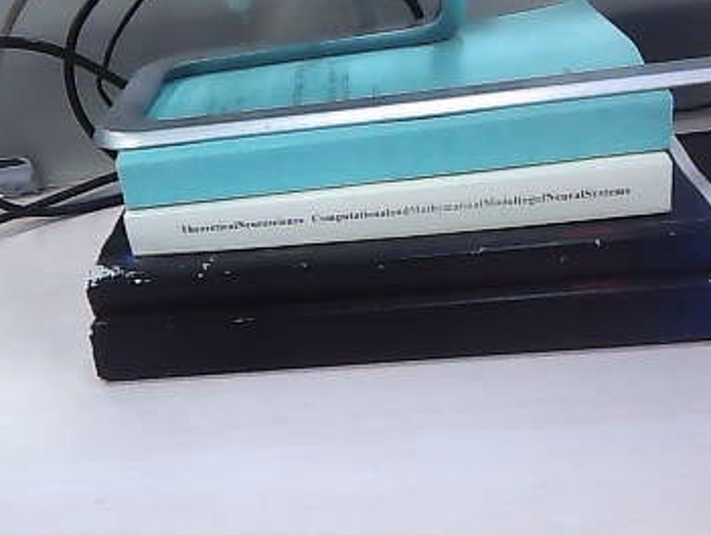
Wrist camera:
Operator: What's the camera's distance to pixel (592, 118)?
Robot: roughly 41.0 centimeters
Operator: I'd like the distance from the camera to pixel (227, 108).
Robot: roughly 46.0 centimeters
Operator: Quick one: depth of pixel (67, 282)?
Robot: roughly 53.2 centimeters
Operator: Find the distance between pixel (541, 430) and the camera.
Robot: roughly 36.6 centimeters
Operator: Pixel (661, 256): more than 84 centimeters from the lens or not?
Robot: no
Operator: I want to know how far pixel (683, 345) is from the camera.
Robot: roughly 40.9 centimeters
Operator: Distance of pixel (468, 311) from camera < 23 centimeters?
Robot: no
